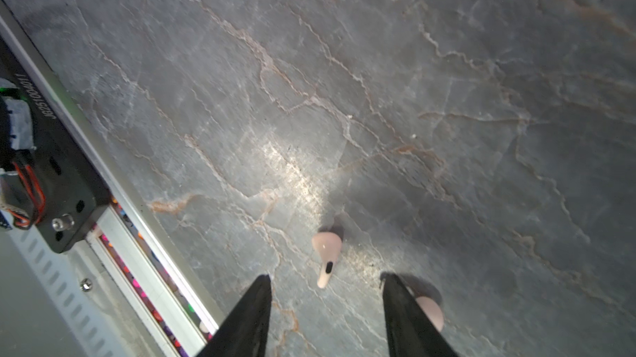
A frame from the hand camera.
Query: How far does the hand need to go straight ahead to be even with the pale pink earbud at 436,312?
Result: 0.5 in
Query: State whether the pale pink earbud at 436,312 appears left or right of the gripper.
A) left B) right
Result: B
